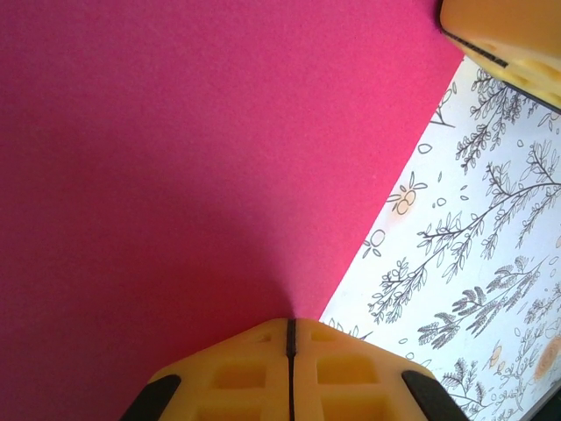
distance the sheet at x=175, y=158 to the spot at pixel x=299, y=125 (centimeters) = 3
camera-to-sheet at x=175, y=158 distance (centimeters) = 6
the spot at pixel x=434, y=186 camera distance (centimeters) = 11
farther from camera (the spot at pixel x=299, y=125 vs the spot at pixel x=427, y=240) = spot at pixel x=427, y=240
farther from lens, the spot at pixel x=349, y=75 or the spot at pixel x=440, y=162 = spot at pixel x=440, y=162
